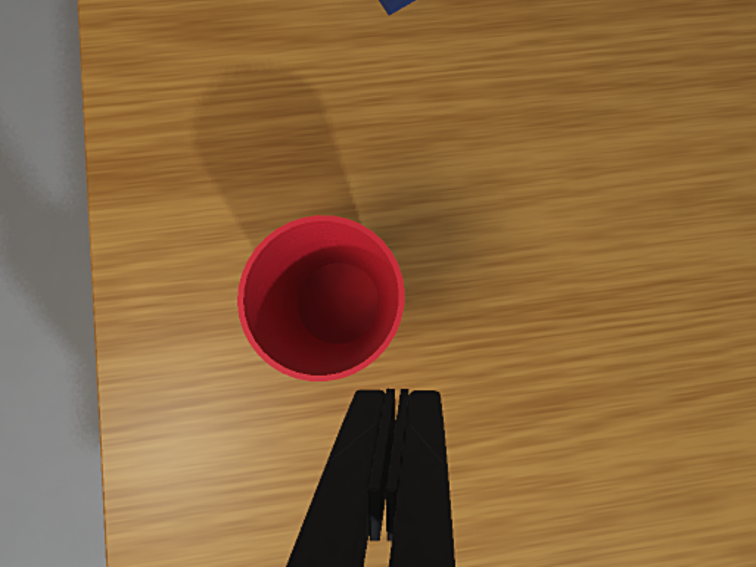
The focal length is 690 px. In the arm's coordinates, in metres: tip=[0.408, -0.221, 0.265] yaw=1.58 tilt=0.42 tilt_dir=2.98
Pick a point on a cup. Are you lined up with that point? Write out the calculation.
Cup: pixel (320, 298)
Spot straight below the gripper: (395, 349)
Offset right in the picture ≈ -0.052 m
Offset up in the picture ≈ 0.033 m
Picture right, in the arm's axes = (cos(yaw), sin(yaw)) = (cos(1.58), sin(1.58)) = (-0.009, 1.000)
Picture up, in the arm's axes = (-sin(yaw), cos(yaw)) = (-1.000, -0.009)
Move = offset right * picture right + offset up * picture up = -0.052 * (-0.009, 1.000) + 0.033 * (-1.000, -0.009) = (-0.033, -0.052) m
New position = tip + move = (0.408, -0.221) + (-0.033, -0.052) = (0.375, -0.273) m
Distance to move = sqrt((-0.033)^2 + (-0.052)^2) = 0.062 m
Lined up (within 0.02 m)? 0.062 >= 0.02, so no
